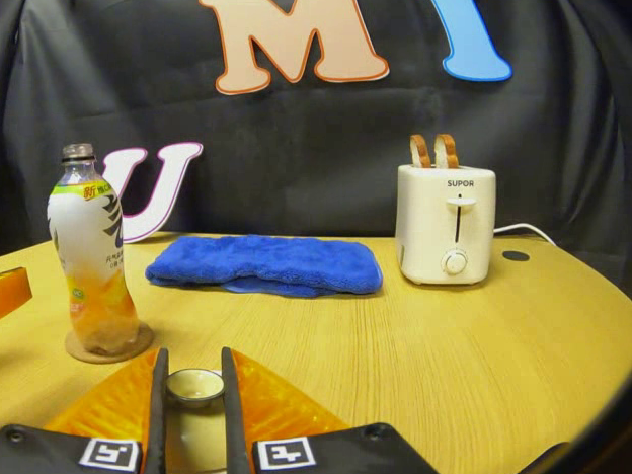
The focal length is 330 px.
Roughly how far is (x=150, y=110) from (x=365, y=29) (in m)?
0.552

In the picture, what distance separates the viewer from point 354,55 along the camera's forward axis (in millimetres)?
575

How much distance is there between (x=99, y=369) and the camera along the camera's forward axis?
22.4 centimetres

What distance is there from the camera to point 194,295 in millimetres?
417

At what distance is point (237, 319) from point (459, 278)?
0.294 m

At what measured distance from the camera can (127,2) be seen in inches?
22.58

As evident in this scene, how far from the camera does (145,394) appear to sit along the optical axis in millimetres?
95

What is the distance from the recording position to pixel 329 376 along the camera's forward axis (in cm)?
26.3

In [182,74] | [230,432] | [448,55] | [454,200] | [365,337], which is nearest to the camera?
[230,432]

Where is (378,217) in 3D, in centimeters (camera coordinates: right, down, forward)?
(13.1, -4.3, 67.5)

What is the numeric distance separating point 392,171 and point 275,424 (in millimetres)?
615

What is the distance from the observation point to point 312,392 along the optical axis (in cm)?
24.0

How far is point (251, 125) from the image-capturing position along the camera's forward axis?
651 mm

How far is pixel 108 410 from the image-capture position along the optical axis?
0.079 m

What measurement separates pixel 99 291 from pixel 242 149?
0.525m

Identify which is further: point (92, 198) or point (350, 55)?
point (350, 55)

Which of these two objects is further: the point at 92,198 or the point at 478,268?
the point at 478,268

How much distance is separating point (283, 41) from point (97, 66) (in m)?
0.536

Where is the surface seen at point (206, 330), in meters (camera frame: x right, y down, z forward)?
(-0.112, 0.117, 0.328)

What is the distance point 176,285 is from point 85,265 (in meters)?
0.243

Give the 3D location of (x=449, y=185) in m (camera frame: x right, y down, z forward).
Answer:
(0.171, -0.065, 0.384)

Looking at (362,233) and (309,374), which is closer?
(309,374)

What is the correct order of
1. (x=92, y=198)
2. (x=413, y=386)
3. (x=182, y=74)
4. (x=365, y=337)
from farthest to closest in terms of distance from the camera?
(x=182, y=74) > (x=365, y=337) > (x=413, y=386) > (x=92, y=198)
